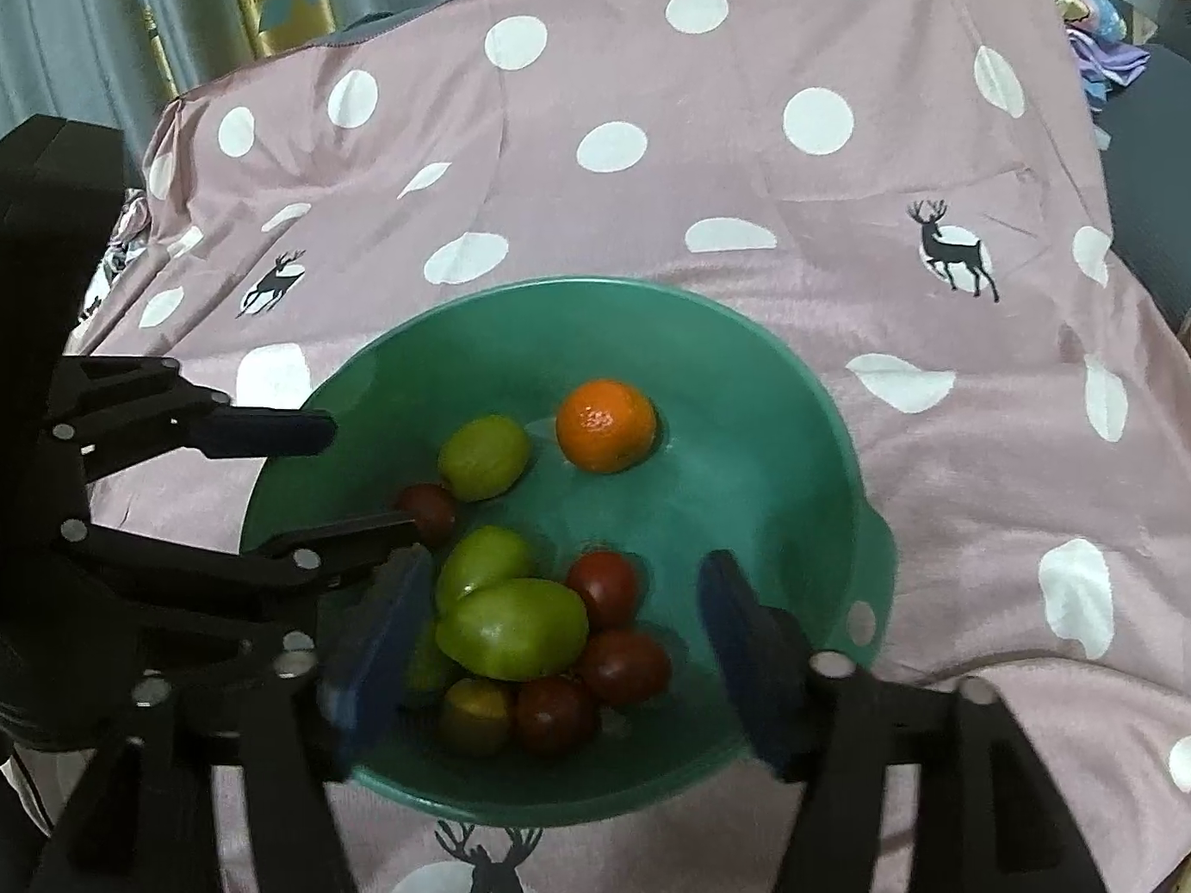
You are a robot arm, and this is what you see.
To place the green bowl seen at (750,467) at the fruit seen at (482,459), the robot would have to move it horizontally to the left in the image.
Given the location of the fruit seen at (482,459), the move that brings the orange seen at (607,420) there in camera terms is 5 cm left, 2 cm down and 0 cm forward.
